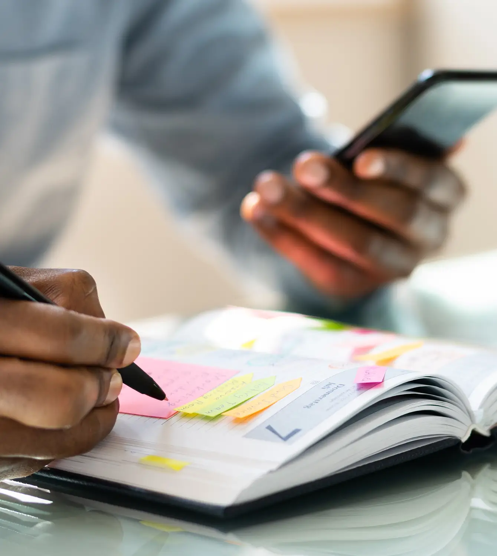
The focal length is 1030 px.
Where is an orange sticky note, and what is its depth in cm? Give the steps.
Position in the image: (265, 400)
Edges: (224, 414), (301, 381)
Apparent span = sqrt((301 - 224)**2 + (414 - 381)**2) = 84 px
Real span ~ 4.0 cm
Depth = focal length * real span / apparent span = 1030 * 4.0 / 84 = 49.0 cm
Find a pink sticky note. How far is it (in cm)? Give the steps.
Position in the image: (172, 384)
Edges: (119, 402), (237, 371)
Apparent span = sqrt((237 - 119)**2 + (402 - 371)**2) = 122 px
Real span ~ 6.1 cm
Depth = focal length * real span / apparent span = 1030 * 6.1 / 122 = 51.5 cm
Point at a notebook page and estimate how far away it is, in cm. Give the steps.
Position in the image: (231, 437)
Edges: (58, 467), (412, 373)
Apparent span = sqrt((412 - 58)**2 + (467 - 373)**2) = 366 px
Real span ~ 16.3 cm
Depth = focal length * real span / apparent span = 1030 * 16.3 / 366 = 45.9 cm
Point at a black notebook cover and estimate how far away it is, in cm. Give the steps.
Position in the image: (216, 511)
Edges: (22, 481), (460, 448)
Apparent span = sqrt((460 - 22)**2 + (481 - 448)**2) = 439 px
Real span ~ 19.4 cm
Depth = focal length * real span / apparent span = 1030 * 19.4 / 439 = 45.5 cm
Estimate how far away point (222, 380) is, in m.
0.519
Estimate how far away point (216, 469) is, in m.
0.435
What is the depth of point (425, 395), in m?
0.483
